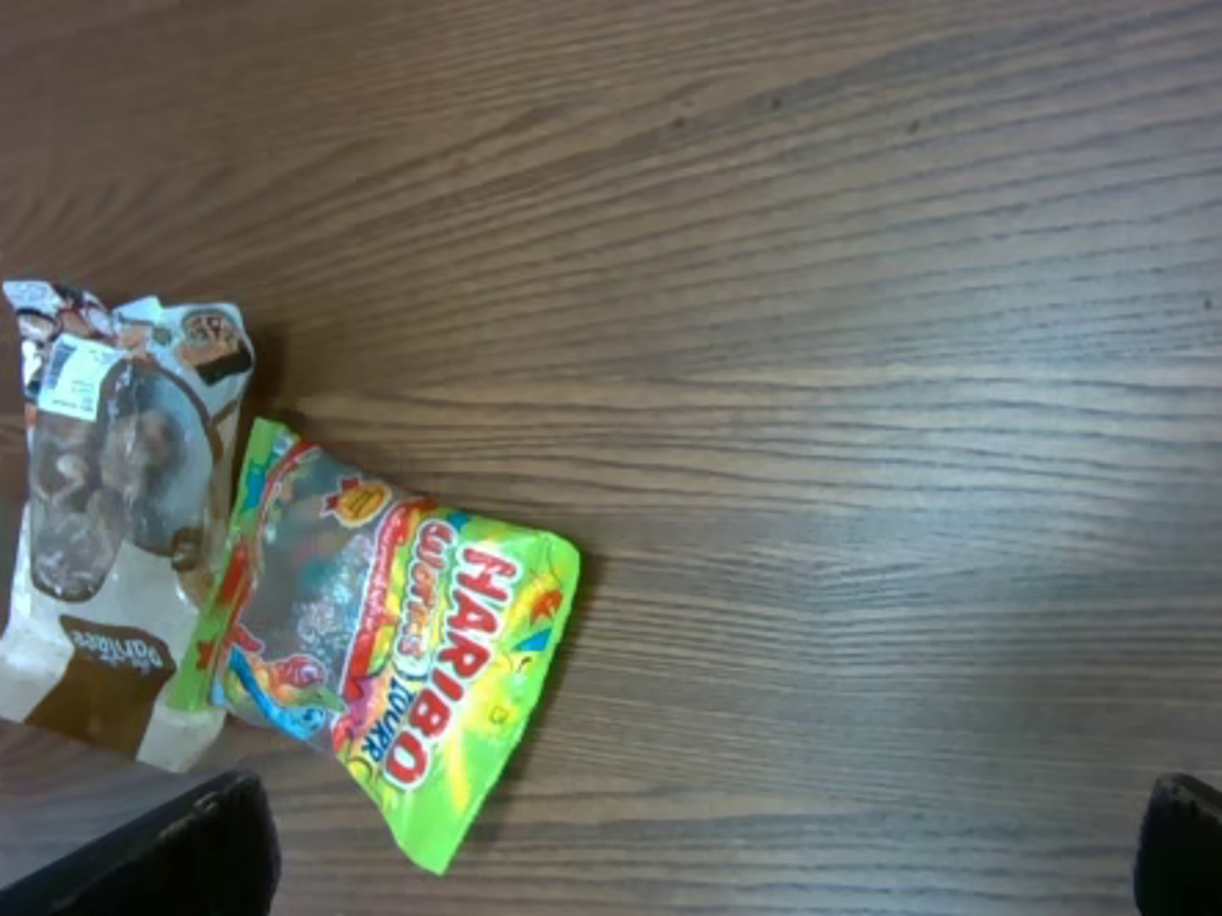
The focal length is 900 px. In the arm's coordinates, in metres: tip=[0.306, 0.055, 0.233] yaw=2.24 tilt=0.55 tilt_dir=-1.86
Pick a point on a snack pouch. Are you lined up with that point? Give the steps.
Snack pouch: at (387, 611)
Where the gripper would land: (926, 599)
Gap right in the image ≈ -0.217 m
Gap up in the image ≈ -0.012 m
Image right, in the arm's axes = (cos(yaw), sin(yaw)) = (cos(2.24), sin(2.24)) = (-0.620, 0.784)
Image up, in the arm's axes = (-sin(yaw), cos(yaw)) = (-0.784, -0.620)
Move = gap right · image right + gap up · image up = -0.217 · (-0.620, 0.784) + (-0.012) · (-0.784, -0.620) = (0.144, -0.163) m
Goal = tip + move = (0.306, 0.055) + (0.144, -0.163) = (0.450, -0.108) m
Distance to move = √(0.144² + (-0.163)²) = 0.217 m
Lined up (within 0.02 m)? 0.217 ≥ 0.02, so no
